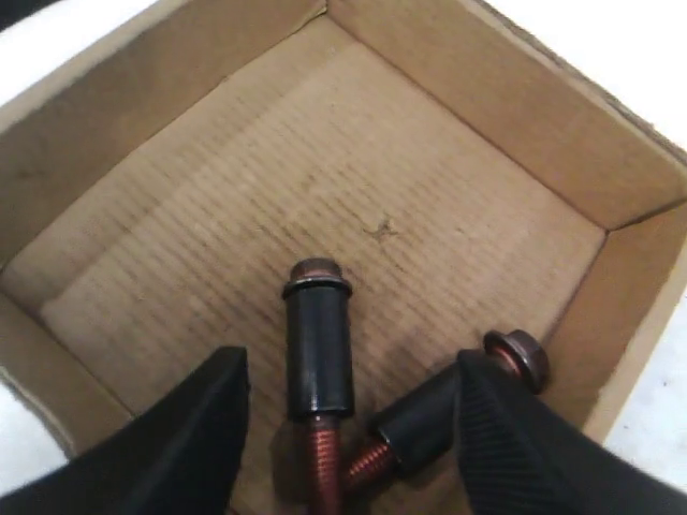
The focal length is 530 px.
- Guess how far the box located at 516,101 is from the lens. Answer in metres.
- Approx. 0.177 m.
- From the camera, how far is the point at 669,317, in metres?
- Approx. 0.136 m.
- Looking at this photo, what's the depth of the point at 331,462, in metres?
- Approx. 0.133 m.
